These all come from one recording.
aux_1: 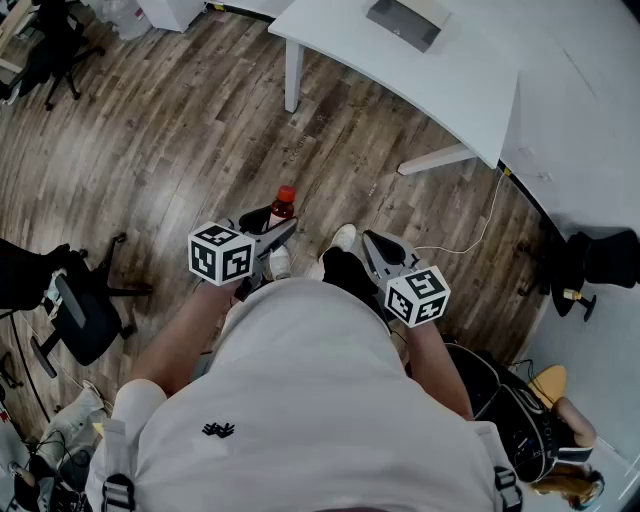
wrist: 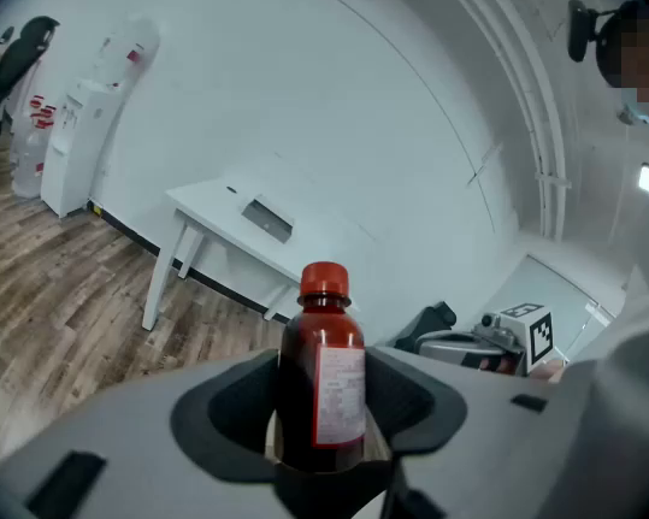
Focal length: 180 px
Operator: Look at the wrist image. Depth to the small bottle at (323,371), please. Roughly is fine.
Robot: Approximately 0.09 m.
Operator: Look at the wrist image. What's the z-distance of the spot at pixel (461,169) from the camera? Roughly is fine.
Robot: Approximately 1.17 m.
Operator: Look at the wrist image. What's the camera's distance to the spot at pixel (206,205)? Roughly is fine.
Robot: Approximately 0.54 m.
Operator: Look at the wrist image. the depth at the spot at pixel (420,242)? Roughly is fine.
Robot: Approximately 1.43 m.
